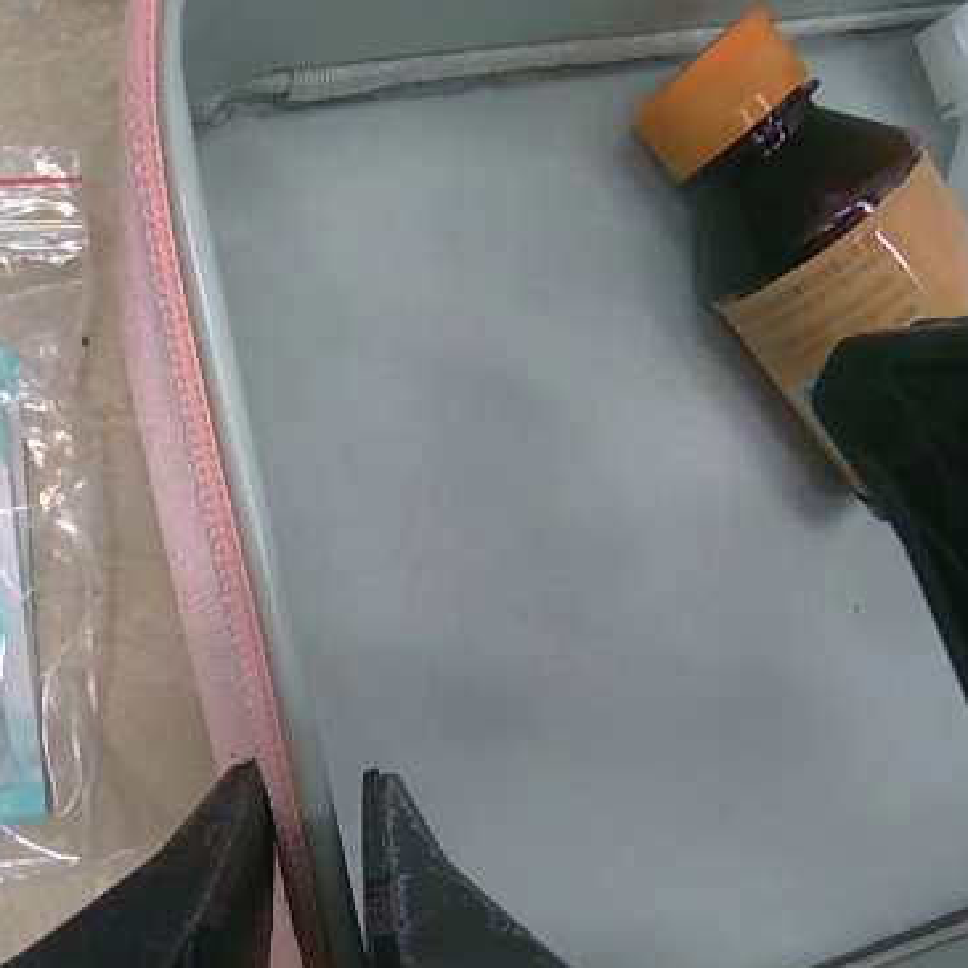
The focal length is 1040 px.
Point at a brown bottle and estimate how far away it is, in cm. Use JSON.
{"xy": [831, 234], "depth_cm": 18.2}
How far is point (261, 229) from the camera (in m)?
0.196
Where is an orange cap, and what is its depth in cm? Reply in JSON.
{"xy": [749, 70], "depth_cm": 18.6}
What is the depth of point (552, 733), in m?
0.216
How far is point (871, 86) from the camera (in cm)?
22.4
